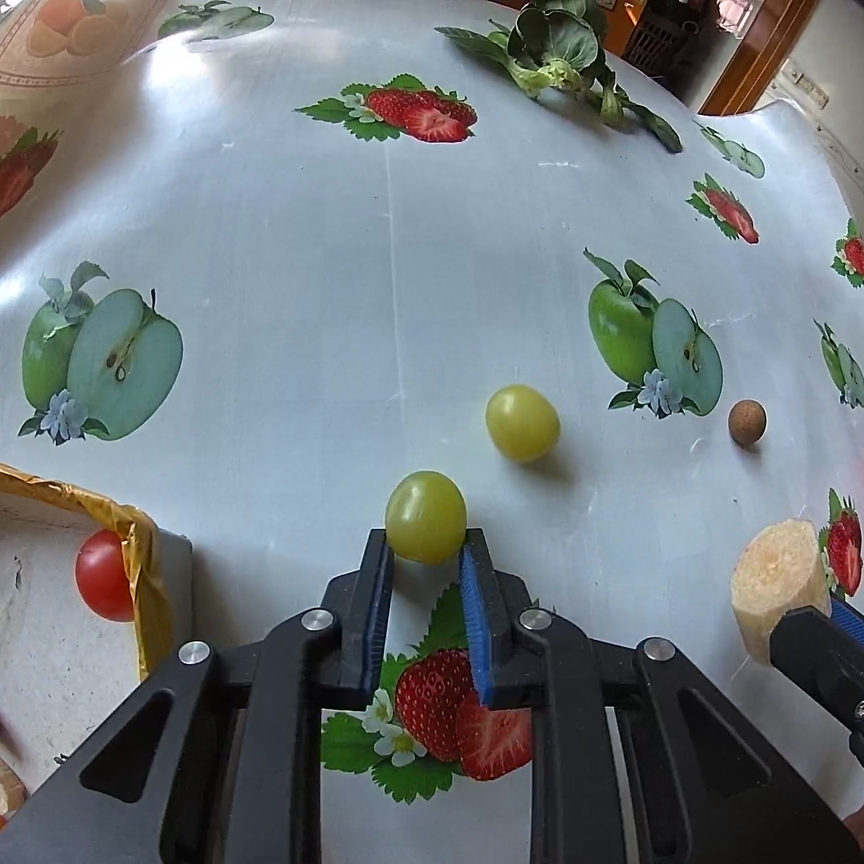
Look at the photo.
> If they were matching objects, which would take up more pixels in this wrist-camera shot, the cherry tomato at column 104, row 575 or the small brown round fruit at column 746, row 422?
the cherry tomato
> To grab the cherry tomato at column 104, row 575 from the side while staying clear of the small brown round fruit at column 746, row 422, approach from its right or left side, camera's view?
left
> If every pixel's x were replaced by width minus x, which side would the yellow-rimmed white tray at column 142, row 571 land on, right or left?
right
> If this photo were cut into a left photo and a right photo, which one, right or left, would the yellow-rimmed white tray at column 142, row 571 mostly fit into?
left
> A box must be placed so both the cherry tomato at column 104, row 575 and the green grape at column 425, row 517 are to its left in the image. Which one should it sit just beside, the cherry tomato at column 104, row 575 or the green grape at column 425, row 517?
the green grape
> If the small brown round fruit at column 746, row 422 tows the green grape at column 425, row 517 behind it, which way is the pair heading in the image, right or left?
right
